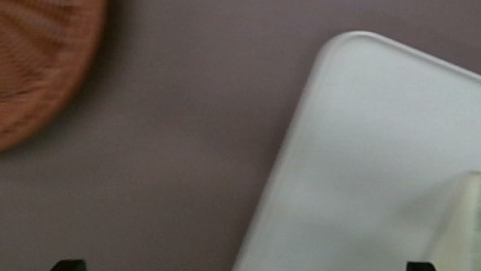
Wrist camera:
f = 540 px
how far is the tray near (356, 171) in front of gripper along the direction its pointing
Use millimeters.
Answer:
283
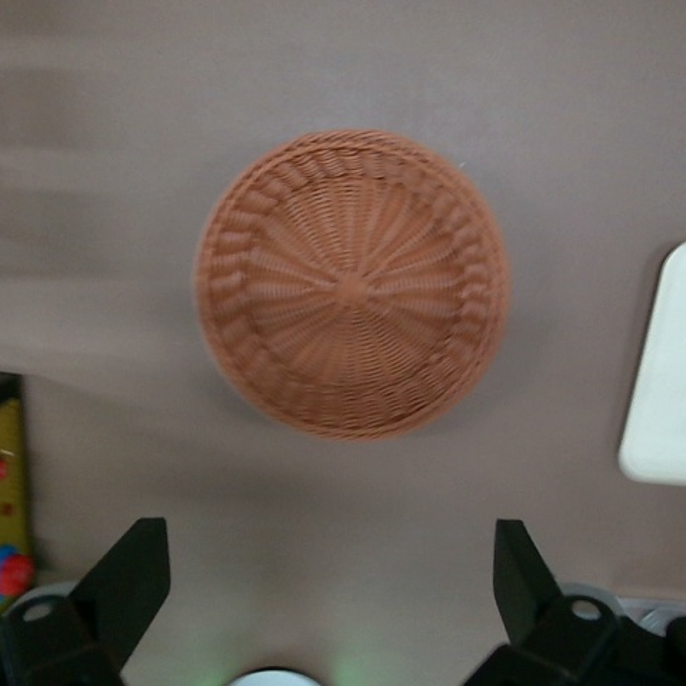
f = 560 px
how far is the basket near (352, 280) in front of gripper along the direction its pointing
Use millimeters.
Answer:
405
